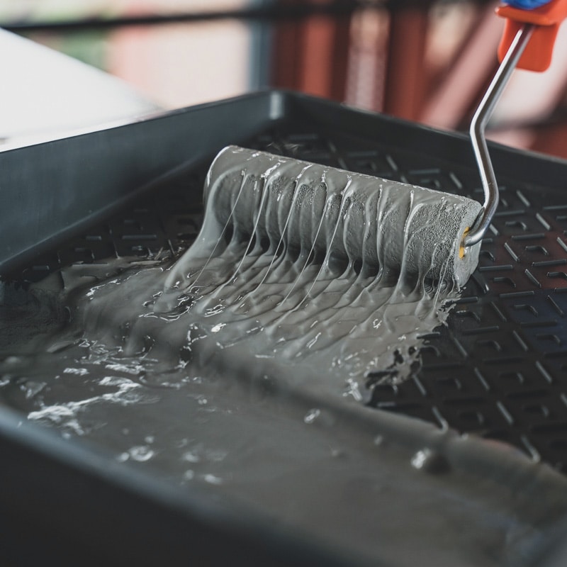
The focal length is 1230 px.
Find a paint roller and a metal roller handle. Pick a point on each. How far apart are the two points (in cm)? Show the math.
Paint roller: at (339, 217), depth ≈ 74.4 cm
Metal roller handle: at (480, 139), depth ≈ 77.4 cm
Offset in the image plane ≈ 10.1 cm
Depth offset = 77.4 - 74.4 = 3.0 cm
Total distance = √(offset in the image plane² + depth offset²) = √(10.1² + 3.0²) = 10.5 cm
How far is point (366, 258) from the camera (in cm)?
74.4
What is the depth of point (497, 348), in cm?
67.5
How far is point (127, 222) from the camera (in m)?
0.786
